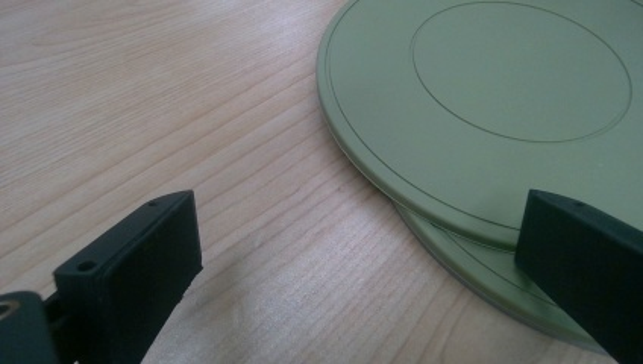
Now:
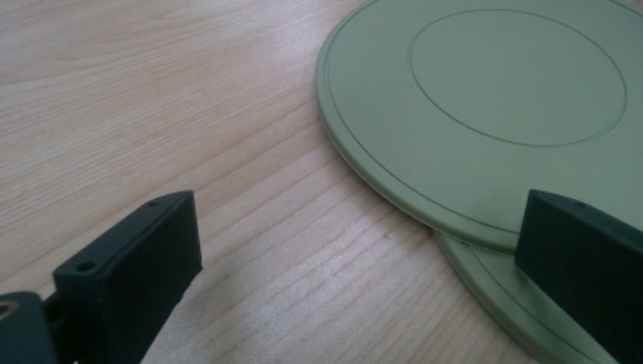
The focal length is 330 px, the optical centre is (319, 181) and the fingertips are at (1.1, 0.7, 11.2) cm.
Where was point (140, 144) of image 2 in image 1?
[113, 119]
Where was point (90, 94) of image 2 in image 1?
[66, 76]
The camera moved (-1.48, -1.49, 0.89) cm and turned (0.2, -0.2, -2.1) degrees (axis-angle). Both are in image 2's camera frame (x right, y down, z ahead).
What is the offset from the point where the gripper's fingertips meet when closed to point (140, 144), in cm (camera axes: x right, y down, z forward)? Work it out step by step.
Same point in image 1: (113, 119)
Lens distortion: small
With the camera's turn undone = (113, 119) rotated by (-0.2, 0.2, 2.1) degrees = (117, 113)
Disparity in y = 113 - 144 = -31 px
Pixels from centre = 113 - 181 = -68 px
Depth = (focal length · move down - pixels from centre · move ahead) / disparity = (330 · (-1.49) - (-68) · 0.89) / (-31) = (-491.7 - (-60.52)) / (-31) = -431.18 / (-31) = 13.9 cm
Right of the camera = (x - centre x) · depth / focal length = (140 - 319) · 13.9 / 330 = -7.5 cm
Down from the camera = (y - centre y) · depth / focal length = (144 - 181) · 13.9 / 330 = -1.6 cm
Offset = (right, down, depth) - fingertips = (-7.5, -1.6, 13.9) - (1.1, 0.7, 11.2) = (-8.6, -2.3, 2.7) cm
Between the fingers? no
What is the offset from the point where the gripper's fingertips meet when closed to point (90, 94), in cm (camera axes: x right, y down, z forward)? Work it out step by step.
Same point in image 1: (66, 76)
Lens distortion: small
With the camera's turn undone = (66, 76) rotated by (-0.2, 0.2, 2.1) degrees = (72, 68)
Disparity in y = 68 - 94 = -26 px
Pixels from centre = 68 - 181 = -113 px
Depth = (focal length · move down - pixels from centre · move ahead) / disparity = (330 · (-1.49) - (-113) · 0.89) / (-26) = (-491.7 - (-100.57)) / (-26) = -391.13 / (-26) = 15.0 cm
Right of the camera ≈ -10.6 cm
Down from the camera ≈ -4.0 cm
Offset = (right, down, depth) - fingertips = (-10.6, -4.0, 15.0) - (1.1, 0.7, 11.2) = (-11.7, -4.7, 3.8) cm
Between the fingers? no
